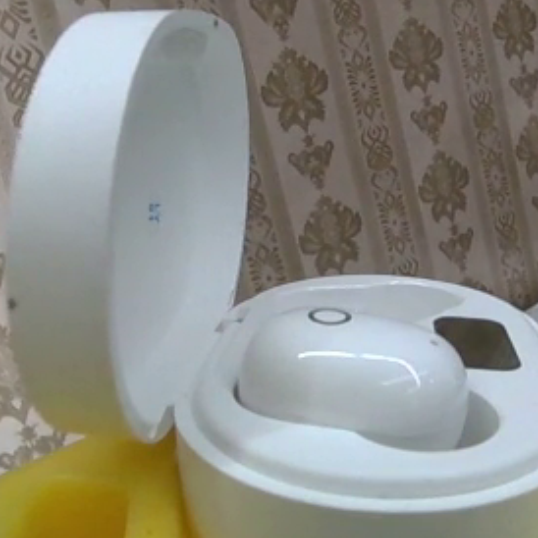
If you widened the canvas to add room next to the lid at 103,256 on the side away from the earbud at 377,377, which edge would you extend, right or left?
A. right
B. left
Answer: B.
Always grabbing the rightmost remaining item in view, which of the earbud at 377,377 or the lid at 103,256 gets picked second?
A. the earbud
B. the lid
Answer: B.
Discarding the one that sits higher in the picture, which of the earbud at 377,377 or the lid at 103,256 is kept?
A. the earbud
B. the lid
Answer: A.
